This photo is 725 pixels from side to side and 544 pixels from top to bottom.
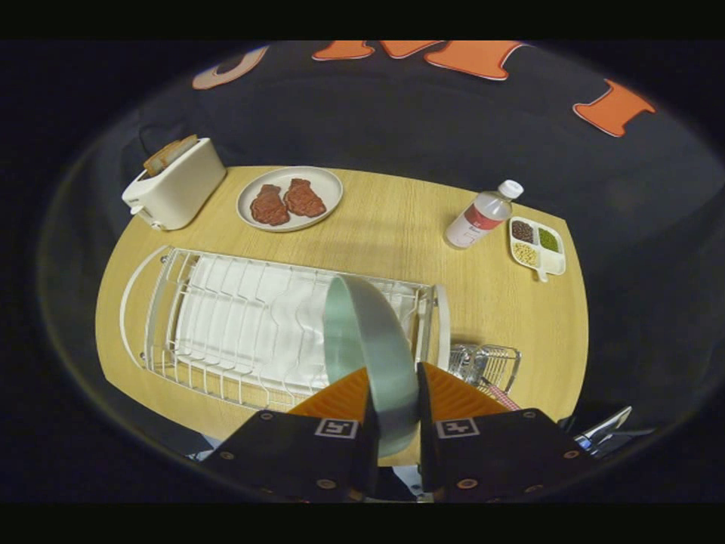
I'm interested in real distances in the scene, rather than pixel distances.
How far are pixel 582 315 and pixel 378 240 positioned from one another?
49.6 centimetres

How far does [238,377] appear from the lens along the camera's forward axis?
0.315 meters

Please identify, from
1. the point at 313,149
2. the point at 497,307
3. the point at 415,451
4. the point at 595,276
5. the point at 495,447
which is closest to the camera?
the point at 495,447

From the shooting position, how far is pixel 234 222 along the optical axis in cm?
41.8

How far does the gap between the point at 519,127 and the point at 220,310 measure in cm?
65.6

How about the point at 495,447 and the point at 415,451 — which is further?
the point at 415,451

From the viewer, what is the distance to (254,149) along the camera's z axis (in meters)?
0.509

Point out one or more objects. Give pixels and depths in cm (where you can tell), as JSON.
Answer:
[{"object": "cream toaster", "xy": [176, 190]}, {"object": "white wire dish rack", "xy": [235, 325]}, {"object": "pale green plate", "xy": [371, 347], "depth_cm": 10.8}, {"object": "round wooden table", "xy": [393, 227], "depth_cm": 43.8}, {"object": "clear bottle", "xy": [482, 215]}, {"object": "pink-handled utensil", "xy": [499, 394]}]

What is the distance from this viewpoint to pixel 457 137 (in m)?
0.404

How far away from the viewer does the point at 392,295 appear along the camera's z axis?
1.217ft

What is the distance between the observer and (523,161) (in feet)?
1.336

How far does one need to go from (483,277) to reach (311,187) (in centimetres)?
37.8

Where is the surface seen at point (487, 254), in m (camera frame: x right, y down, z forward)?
(0.238, -0.041, 0.431)

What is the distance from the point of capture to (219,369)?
316 mm

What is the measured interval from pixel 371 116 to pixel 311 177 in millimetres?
186

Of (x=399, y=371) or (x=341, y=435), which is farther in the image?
(x=399, y=371)

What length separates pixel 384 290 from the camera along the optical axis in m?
0.374

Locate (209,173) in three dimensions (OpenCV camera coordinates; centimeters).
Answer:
(-32.3, -23.3, 40.2)
